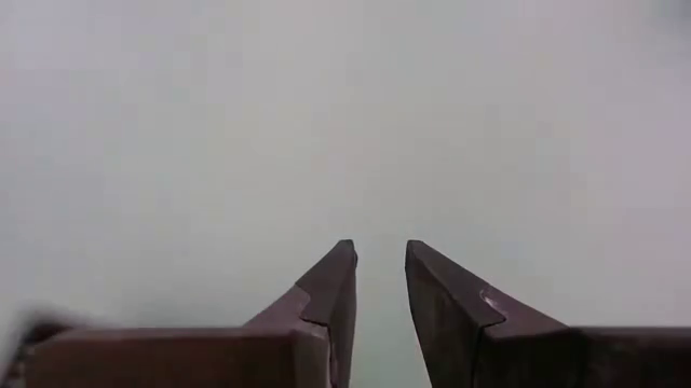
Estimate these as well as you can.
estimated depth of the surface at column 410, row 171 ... 9 inches
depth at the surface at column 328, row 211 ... 8 inches
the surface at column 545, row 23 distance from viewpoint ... 11 inches
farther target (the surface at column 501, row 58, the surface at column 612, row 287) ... The surface at column 501, row 58
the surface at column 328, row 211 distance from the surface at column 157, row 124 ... 5 inches
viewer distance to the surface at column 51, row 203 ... 8 inches
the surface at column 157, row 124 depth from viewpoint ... 9 inches
